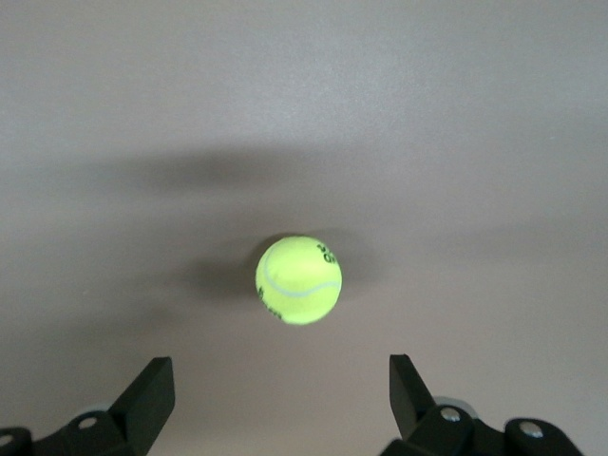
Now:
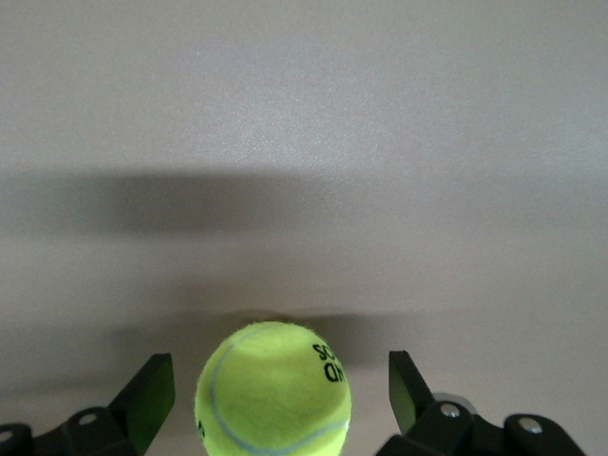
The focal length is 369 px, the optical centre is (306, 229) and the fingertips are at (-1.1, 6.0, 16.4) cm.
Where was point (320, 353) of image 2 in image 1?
[321, 249]
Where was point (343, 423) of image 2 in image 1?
[337, 284]
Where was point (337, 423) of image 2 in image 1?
[333, 283]
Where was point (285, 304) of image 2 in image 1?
[299, 227]
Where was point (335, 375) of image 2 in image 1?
[330, 259]
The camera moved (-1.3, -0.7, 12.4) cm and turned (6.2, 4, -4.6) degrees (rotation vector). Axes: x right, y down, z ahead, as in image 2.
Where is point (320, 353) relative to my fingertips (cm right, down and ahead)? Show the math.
Same point in image 1: (321, 249)
Lens distortion: small
Corrected for the turn = (321, 249) rotated by (-6.2, -4, 4.6) degrees = (292, 290)
Shift in y = 290 - 353 = -63 px
Pixels from centre = 290 - 229 = 61 px
Depth = (focal length * move down - pixels from centre * move ahead) / shift = (369 * (-0.7) - 61 * 12.4) / (-63) = (-258.3 - 756.4) / (-63) = -1014.7 / (-63) = 16.1 cm
Right of the camera = (x - centre x) * depth / focal length = (320 - 306) * 16.1 / 369 = 0.6 cm
Down from the camera = (y - centre y) * depth / focal length = (353 - 229) * 16.1 / 369 = 5.4 cm
From the fingertips = (right, down, depth) - fingertips = (0.6, 5.4, 16.1) - (-1.1, 6.0, 16.4) = (1.7, -0.6, -0.3) cm
Between the fingers? yes
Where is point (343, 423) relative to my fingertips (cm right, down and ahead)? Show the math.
Same point in image 1: (337, 284)
Lens distortion: small
Corrected for the turn = (337, 284) rotated by (-6.2, -4, 4.6) degrees = (305, 327)
Shift in y = 327 - 423 = -96 px
Pixels from centre = 327 - 229 = 98 px
Depth = (focal length * move down - pixels from centre * move ahead) / shift = (369 * (-0.7) - 98 * 12.4) / (-96) = (-258.3 - 1215.2) / (-96) = -1473.5 / (-96) = 15.3 cm
Right of the camera = (x - centre x) * depth / focal length = (343 - 306) * 15.3 / 369 = 1.5 cm
Down from the camera = (y - centre y) * depth / focal length = (423 - 229) * 15.3 / 369 = 8.0 cm
From the fingertips = (right, down, depth) - fingertips = (1.5, 8.0, 15.3) - (-1.1, 6.0, 16.4) = (2.6, 2.0, -1.1) cm
Between the fingers? no
